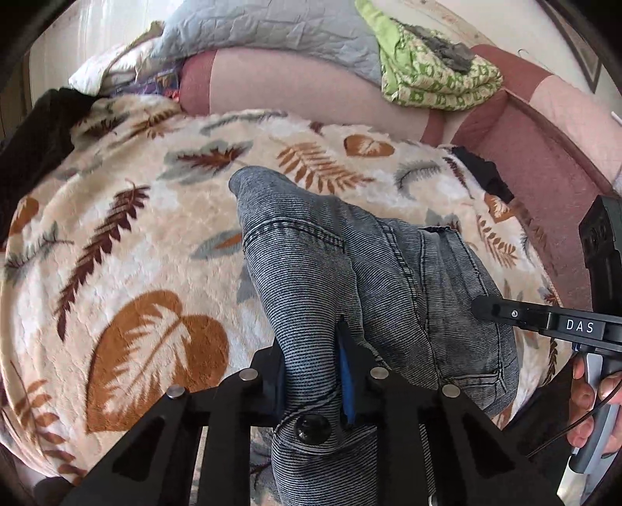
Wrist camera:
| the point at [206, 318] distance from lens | 184 mm. |
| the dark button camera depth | 78 mm. |
